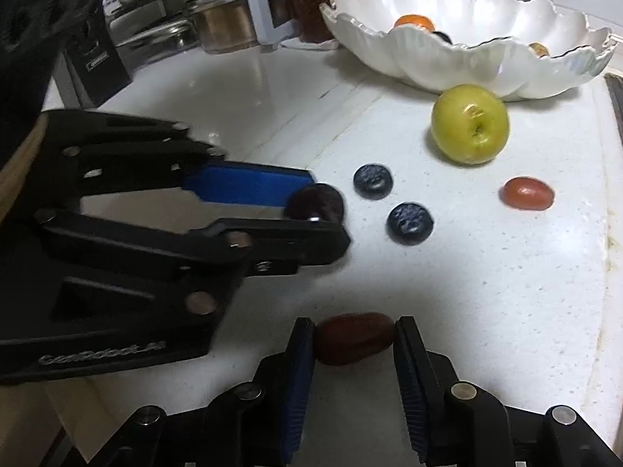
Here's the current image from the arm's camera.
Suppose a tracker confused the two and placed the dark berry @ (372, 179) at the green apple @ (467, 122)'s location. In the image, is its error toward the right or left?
right
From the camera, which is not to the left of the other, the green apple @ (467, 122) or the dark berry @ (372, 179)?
the green apple
